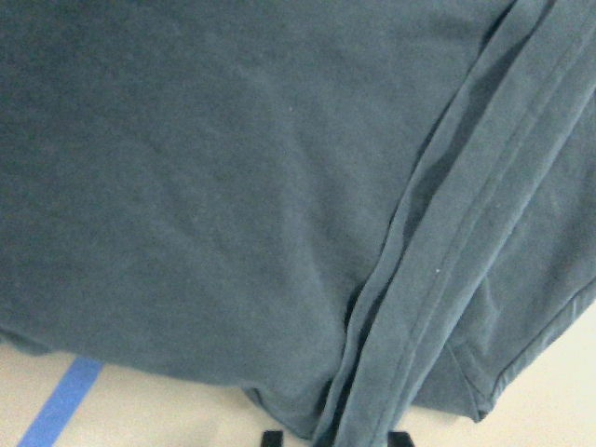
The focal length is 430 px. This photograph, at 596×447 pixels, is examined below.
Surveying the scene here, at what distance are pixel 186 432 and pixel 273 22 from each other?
0.494ft

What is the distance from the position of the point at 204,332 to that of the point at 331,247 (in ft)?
0.179

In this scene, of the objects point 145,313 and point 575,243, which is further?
point 575,243

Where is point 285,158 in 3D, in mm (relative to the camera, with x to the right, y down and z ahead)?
(-5, -22, 149)

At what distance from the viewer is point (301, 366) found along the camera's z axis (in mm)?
155

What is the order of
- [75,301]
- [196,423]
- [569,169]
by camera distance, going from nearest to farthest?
[75,301]
[196,423]
[569,169]

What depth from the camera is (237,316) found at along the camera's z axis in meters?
0.140

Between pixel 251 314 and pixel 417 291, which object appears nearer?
pixel 251 314

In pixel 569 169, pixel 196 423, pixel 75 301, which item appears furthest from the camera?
pixel 569 169

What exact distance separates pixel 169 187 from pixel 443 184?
103 mm

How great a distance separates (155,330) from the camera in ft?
0.427

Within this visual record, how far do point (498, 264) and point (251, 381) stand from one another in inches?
4.90

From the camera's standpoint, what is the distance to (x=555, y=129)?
0.184 meters

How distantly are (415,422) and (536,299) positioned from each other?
83 millimetres

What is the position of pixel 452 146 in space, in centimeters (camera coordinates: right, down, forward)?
(6.2, -3.1, 17.4)

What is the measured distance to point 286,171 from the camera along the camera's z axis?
0.489ft

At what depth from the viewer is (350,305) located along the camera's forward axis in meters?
0.167

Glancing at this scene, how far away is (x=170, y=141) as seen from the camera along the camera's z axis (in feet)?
0.433

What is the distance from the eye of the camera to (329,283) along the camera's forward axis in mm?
161

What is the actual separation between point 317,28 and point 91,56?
0.239 feet

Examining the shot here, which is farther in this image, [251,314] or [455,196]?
[455,196]

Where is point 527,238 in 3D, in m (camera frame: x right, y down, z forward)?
(0.107, 0.008, 0.202)

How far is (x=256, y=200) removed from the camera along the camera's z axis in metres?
0.145
